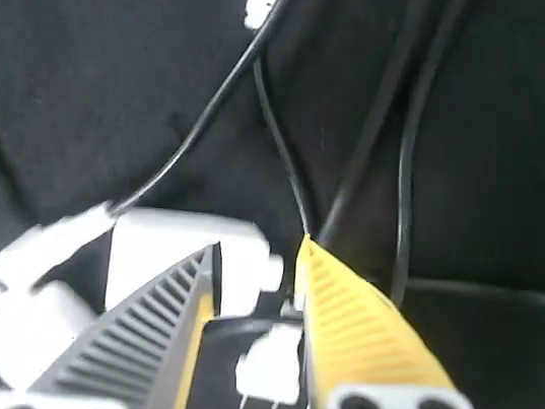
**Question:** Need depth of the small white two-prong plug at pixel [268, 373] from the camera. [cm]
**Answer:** 17.0

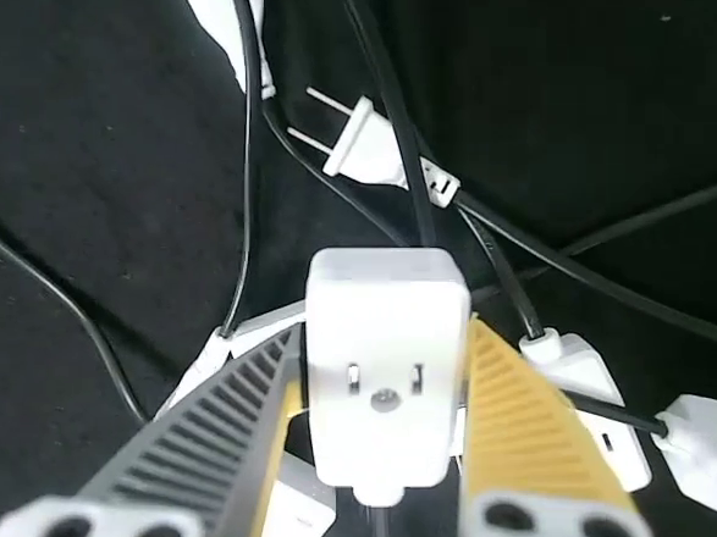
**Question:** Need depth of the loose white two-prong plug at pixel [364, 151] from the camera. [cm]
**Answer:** 16.0

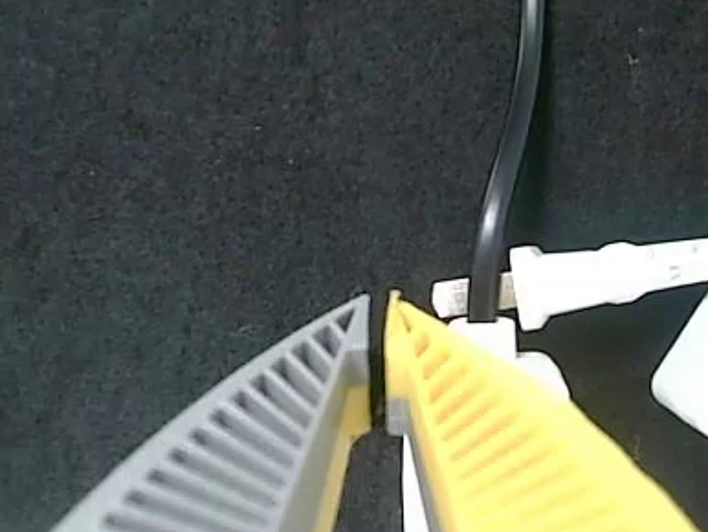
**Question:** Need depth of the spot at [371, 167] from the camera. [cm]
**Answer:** 16.2

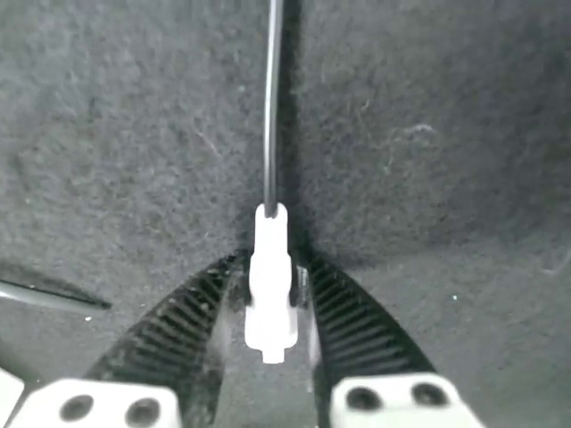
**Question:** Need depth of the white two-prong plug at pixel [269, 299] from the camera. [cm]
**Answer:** 10.9

